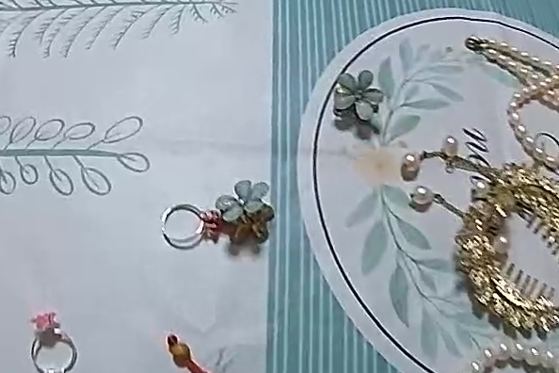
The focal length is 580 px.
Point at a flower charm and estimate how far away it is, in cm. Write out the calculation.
Position in the image: (247, 214)
Opposite edges: (239, 182), (251, 239)
Apparent size = √((251 - 239)² + (239 - 182)²) = 58 px
Physical size ≈ 2.2 cm
Depth = focal length · physical size / apparent size = 580 · 2.2 / 58 = 22.0 cm
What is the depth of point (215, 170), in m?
0.230
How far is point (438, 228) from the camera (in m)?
0.226
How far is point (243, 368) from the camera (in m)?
0.206
